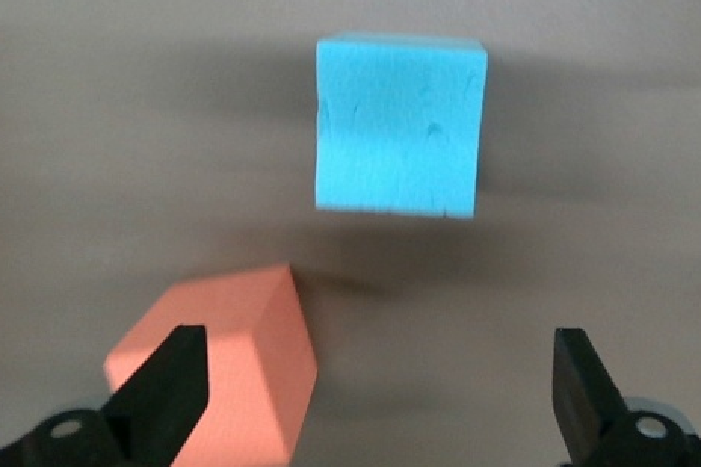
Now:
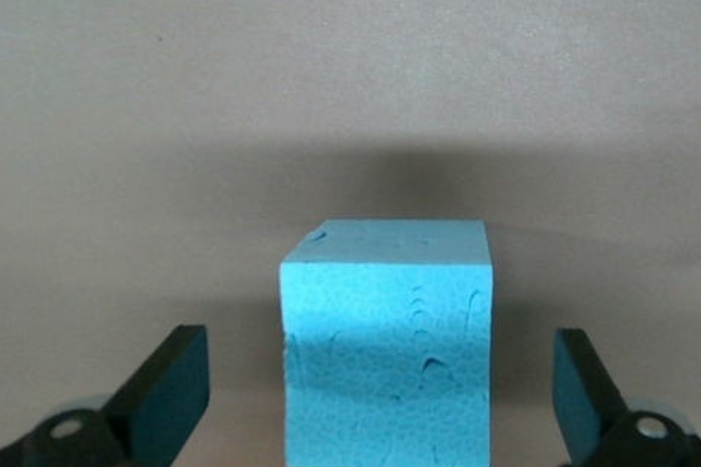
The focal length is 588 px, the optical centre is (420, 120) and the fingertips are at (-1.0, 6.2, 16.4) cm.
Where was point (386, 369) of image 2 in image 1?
[398, 130]
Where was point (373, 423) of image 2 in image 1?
[386, 172]
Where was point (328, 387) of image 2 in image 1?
[352, 143]
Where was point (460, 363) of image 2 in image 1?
[455, 129]
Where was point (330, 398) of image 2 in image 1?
[352, 151]
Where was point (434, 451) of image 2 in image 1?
[431, 196]
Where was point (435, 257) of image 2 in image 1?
[442, 45]
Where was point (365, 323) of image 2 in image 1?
[383, 93]
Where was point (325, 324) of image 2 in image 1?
[351, 92]
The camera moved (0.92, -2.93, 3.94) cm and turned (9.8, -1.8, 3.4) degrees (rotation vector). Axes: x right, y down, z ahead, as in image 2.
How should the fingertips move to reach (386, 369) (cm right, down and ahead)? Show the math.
In image 1: (398, 130)
Lens distortion: small
With the camera's turn undone = (398, 130) rotated by (-9.8, 1.8, -3.4) degrees = (420, 233)
Parallax in y = 233 - 369 = -136 px
Pixels from centre = 233 - 120 = 113 px
Depth = (focal length * move down - pixels from centre * move ahead) / parallax = (588 * (-2.93) - 113 * 3.94) / (-136) = (-1722.84 - 445.22) / (-136) = -2168.06 / (-136) = 15.9 cm
Right of the camera = (x - centre x) * depth / focal length = (386 - 420) * 15.9 / 588 = -0.9 cm
Down from the camera = (y - centre y) * depth / focal length = (369 - 120) * 15.9 / 588 = 6.7 cm
From the fingertips = (right, down, depth) - fingertips = (-0.9, 6.7, 15.9) - (-1.0, 6.2, 16.4) = (0.1, 0.5, -0.5) cm
Would the fingertips close on that exact spot? yes
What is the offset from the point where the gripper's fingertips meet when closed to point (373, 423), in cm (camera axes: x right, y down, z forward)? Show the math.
In image 1: (386, 172)
Lens distortion: small
With the camera's turn undone = (386, 172) rotated by (-9.8, 1.8, -3.4) degrees = (410, 277)
Parallax in y = 277 - 423 = -146 px
Pixels from centre = 277 - 120 = 157 px
Depth = (focal length * move down - pixels from centre * move ahead) / parallax = (588 * (-2.93) - 157 * 3.94) / (-146) = (-1722.84 - 618.58) / (-146) = -2341.42 / (-146) = 16.0 cm
Right of the camera = (x - centre x) * depth / focal length = (373 - 420) * 16.0 / 588 = -1.3 cm
Down from the camera = (y - centre y) * depth / focal length = (423 - 120) * 16.0 / 588 = 8.2 cm
From the fingertips = (right, down, depth) - fingertips = (-1.3, 8.2, 16.0) - (-1.0, 6.2, 16.4) = (-0.3, 2.0, -0.4) cm
Would the fingertips close on that exact spot? no
